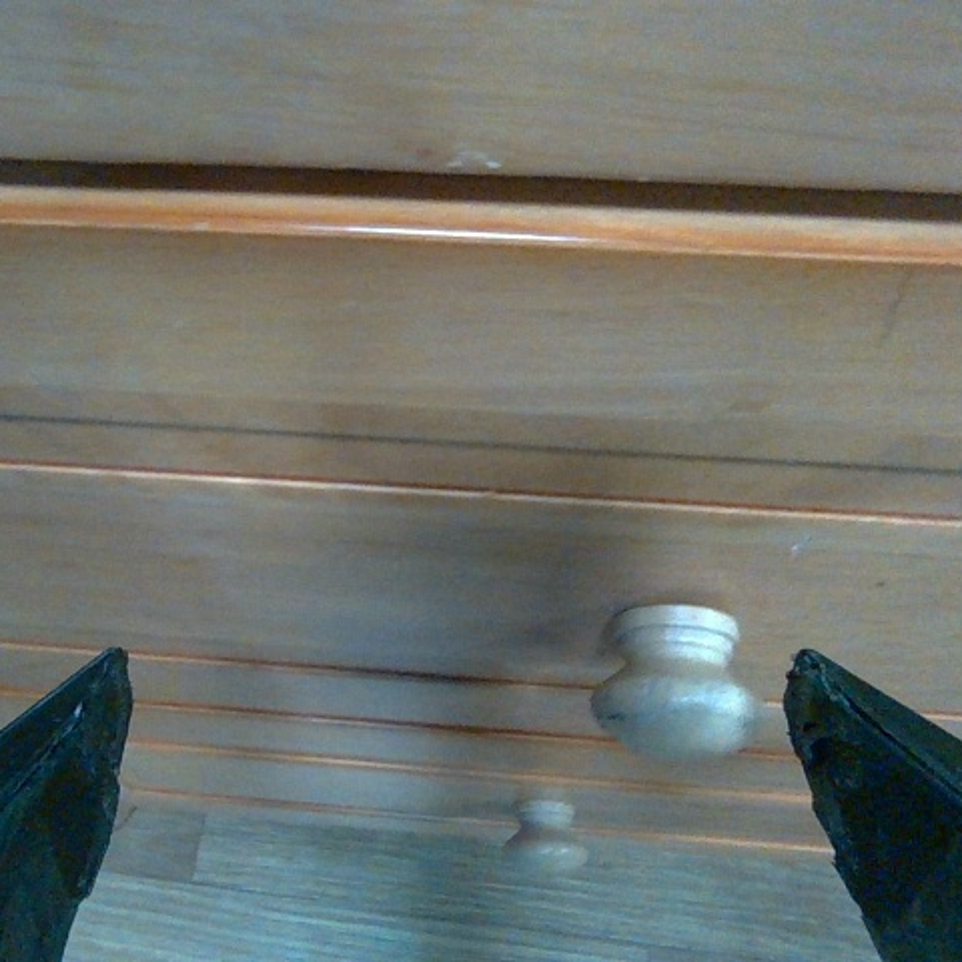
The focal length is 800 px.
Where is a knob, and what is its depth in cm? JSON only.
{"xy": [676, 684], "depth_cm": 10.9}
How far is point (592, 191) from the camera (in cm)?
6.5
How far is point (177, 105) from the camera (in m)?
0.062
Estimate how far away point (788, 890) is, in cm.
38.6
